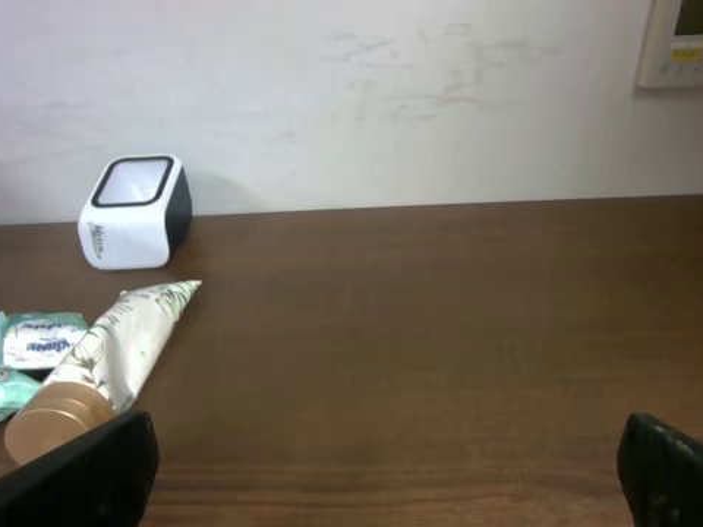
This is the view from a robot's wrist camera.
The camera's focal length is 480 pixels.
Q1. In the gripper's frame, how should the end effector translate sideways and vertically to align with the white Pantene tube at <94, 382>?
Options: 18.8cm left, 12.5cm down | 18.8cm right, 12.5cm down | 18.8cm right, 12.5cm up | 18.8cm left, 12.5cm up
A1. 18.8cm left, 12.5cm down

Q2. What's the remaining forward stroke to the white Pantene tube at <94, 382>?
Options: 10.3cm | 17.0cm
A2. 17.0cm

